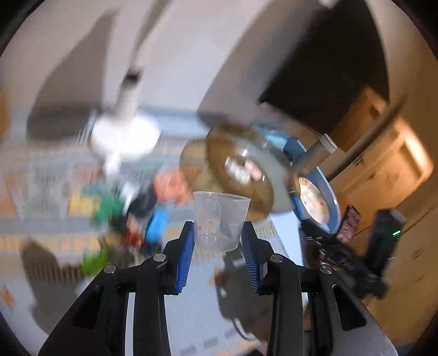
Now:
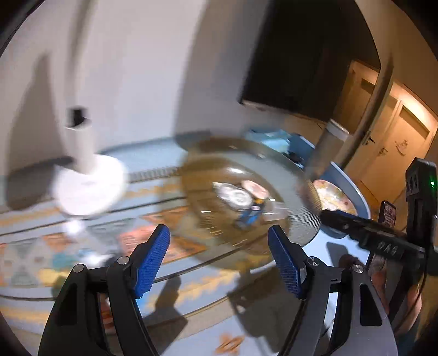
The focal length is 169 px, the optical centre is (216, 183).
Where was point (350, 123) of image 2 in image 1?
[344, 142]
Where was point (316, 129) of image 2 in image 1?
[312, 138]
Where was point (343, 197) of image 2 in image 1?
[320, 198]
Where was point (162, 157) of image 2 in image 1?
[185, 127]
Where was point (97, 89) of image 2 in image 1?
[149, 57]
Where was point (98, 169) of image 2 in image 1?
[135, 123]
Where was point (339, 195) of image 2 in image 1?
[316, 195]
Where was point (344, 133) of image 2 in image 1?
[333, 147]
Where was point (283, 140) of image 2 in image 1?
[282, 139]
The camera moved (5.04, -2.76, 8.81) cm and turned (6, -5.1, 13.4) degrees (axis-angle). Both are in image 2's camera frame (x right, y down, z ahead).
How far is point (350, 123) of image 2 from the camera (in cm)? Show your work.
Match in image 1: (344, 142)
Lens distortion: too large to triangulate
Estimated depth ≈ 62.4 cm
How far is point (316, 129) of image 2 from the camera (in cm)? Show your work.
Match in image 1: (312, 138)
Lens distortion: too large to triangulate
Estimated depth ≈ 69.8 cm
